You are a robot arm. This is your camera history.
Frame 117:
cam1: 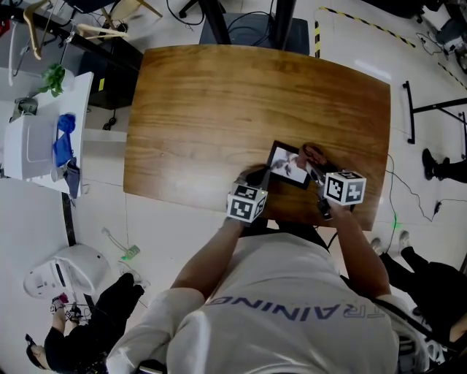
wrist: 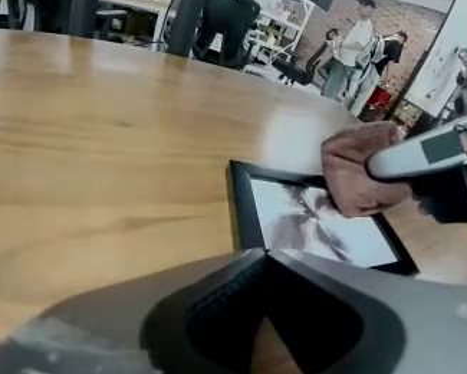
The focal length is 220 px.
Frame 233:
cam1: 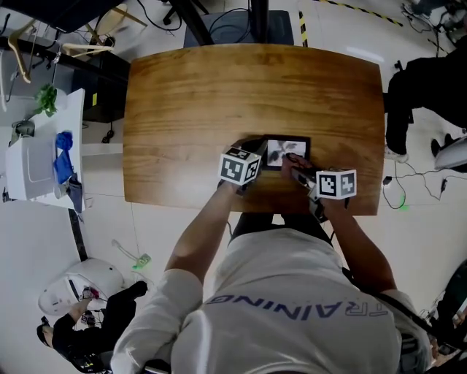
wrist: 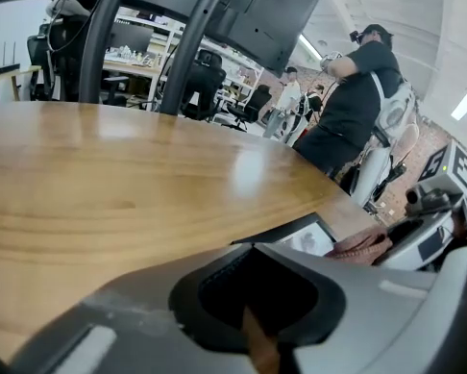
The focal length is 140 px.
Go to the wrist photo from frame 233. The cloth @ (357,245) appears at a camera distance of 104 millimetres.
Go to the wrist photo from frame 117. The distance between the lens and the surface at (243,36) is 1617 millimetres.
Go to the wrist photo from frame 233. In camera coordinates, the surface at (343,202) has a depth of 323 millimetres.
